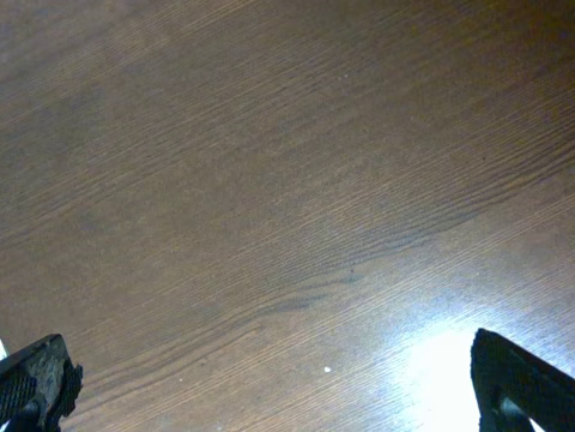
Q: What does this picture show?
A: A dark brown wood-grain surface with a bright glare at the lower right, a few small specks, and black gripper fingers at the bottom corners.
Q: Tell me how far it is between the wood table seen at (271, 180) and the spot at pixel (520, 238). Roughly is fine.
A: Approximately 24 centimetres.
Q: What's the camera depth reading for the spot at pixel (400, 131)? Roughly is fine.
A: Looks like 37 centimetres.
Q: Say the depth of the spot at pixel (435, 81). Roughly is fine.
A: 38 centimetres or so.
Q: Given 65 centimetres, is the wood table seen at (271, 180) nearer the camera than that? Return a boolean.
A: true
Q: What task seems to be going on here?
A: No clear task is visible, as the open gripper is just over a bare surface with nothing to grasp.
